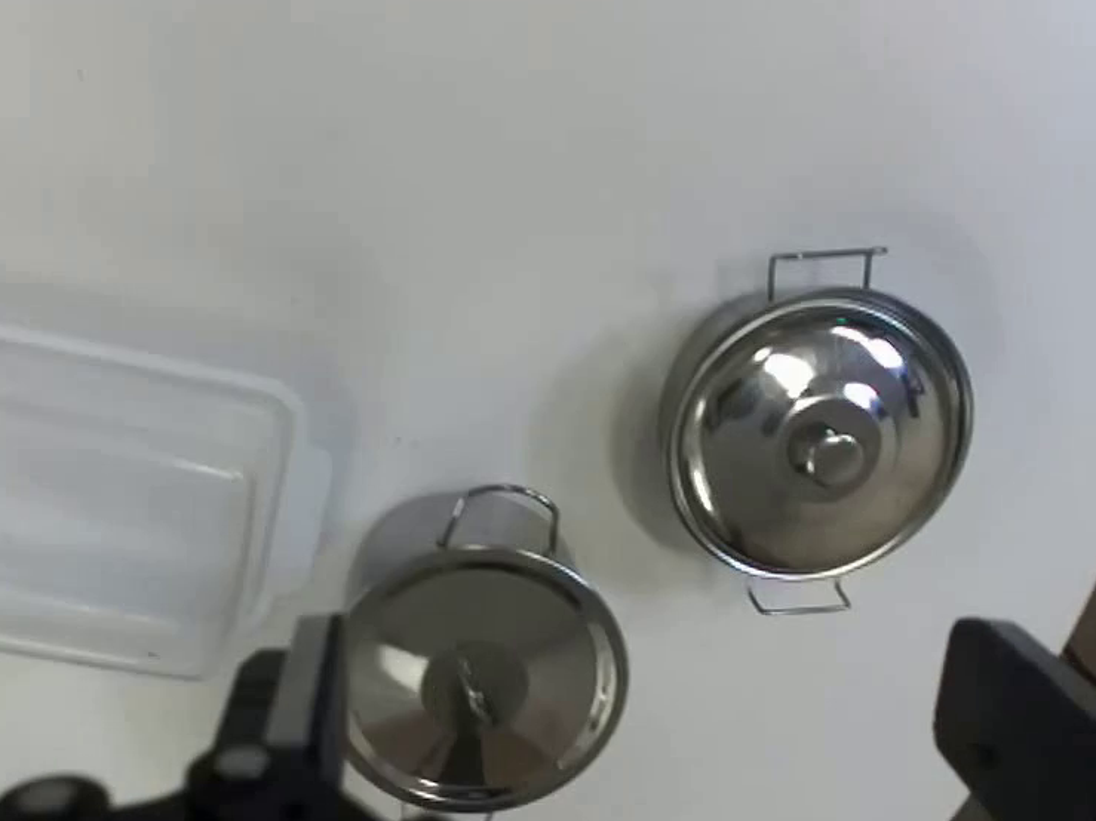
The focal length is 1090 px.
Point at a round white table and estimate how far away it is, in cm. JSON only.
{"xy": [372, 162], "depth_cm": 36.5}
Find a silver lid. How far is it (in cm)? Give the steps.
Location: (788, 489)
Edges: (694, 537), (927, 318)
Size in the image = √((927 - 694)² + (537 - 318)²) = 320 px
True size ≈ 10.0 cm
Distance = focal length × true size / size in the image = 1090 × 10.0 / 320 = 34.1 cm
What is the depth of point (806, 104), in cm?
35.8
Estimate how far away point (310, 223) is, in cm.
37.2
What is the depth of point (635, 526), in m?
0.409
